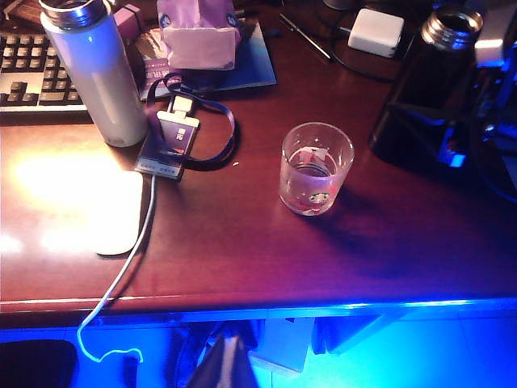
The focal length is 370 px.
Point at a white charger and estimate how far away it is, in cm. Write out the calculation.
Pixel: (375, 31)
Opposite edges: (353, 26), (400, 39)
Span in pixels = √((400 − 353)² + (39 − 26)²) = 49 px
Physical span ≈ 7.9 cm
Depth = focal length × physical span / span in pixels = 370 × 7.9 / 49 = 59.7 cm
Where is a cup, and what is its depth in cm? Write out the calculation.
Pixel: (317, 167)
Opposite edges: (294, 211), (329, 124)
Span in pixels = √((329 − 294)² + (211 − 124)²) = 94 px
Physical span ≈ 11.3 cm
Depth = focal length × physical span / span in pixels = 370 × 11.3 / 94 = 44.5 cm
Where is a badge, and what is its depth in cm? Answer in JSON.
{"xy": [170, 141], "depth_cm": 50.6}
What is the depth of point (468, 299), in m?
0.42
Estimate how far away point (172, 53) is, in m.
0.52
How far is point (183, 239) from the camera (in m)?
0.44
